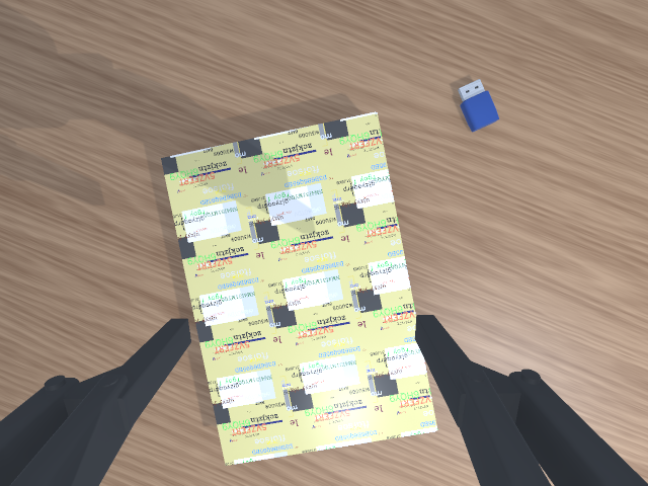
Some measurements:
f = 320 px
sideways offset of the plug from fingertips: Right: 11 centimetres
closer to TCP (point 574,130/the book): The book
the plug depth along approach from fingertips: 10 centimetres
distance from fingertips to point 396,153: 14 centimetres
